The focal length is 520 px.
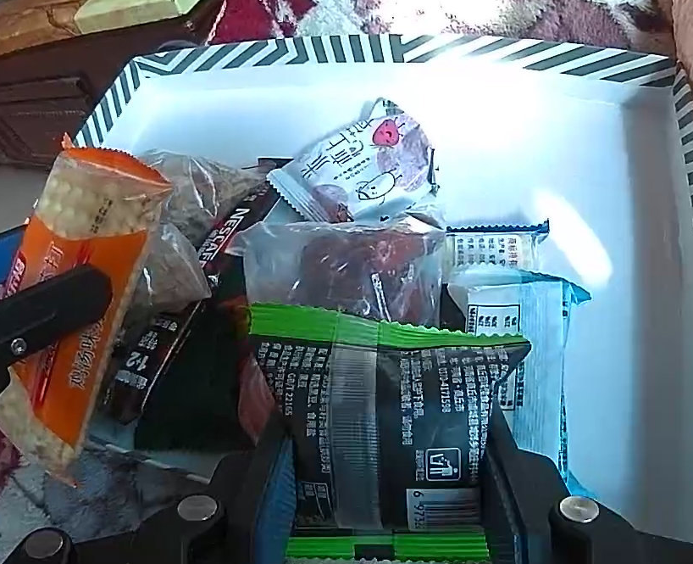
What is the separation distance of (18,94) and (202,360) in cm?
77.7

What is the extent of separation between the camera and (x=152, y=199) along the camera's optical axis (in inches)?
6.35

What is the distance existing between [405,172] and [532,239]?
0.060m

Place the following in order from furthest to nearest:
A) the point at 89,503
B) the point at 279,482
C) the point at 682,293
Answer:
the point at 89,503 > the point at 682,293 > the point at 279,482

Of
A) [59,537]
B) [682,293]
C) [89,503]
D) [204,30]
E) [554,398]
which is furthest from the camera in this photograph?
[204,30]

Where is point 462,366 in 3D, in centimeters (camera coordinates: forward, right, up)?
(10.1, 2.3, -1.7)

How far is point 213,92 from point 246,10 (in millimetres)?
85

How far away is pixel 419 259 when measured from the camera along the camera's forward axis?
162mm

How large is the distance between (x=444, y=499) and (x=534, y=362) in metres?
0.059

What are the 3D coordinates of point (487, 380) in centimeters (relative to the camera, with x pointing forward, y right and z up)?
(9.8, 2.7, -1.9)

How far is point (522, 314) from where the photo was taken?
0.478ft

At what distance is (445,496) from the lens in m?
0.092

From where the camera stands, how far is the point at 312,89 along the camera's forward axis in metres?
0.280

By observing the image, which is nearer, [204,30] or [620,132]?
[620,132]

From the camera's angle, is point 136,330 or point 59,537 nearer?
point 59,537

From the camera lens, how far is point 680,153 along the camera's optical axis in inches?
7.61

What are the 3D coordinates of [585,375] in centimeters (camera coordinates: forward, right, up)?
(17.2, 8.6, -3.4)

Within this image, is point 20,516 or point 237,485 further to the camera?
point 20,516

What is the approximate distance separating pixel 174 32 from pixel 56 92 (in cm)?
31.5

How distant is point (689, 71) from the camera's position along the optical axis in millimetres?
191

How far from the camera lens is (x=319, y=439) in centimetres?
9.8

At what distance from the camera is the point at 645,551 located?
0.059 metres

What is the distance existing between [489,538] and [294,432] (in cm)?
4.3
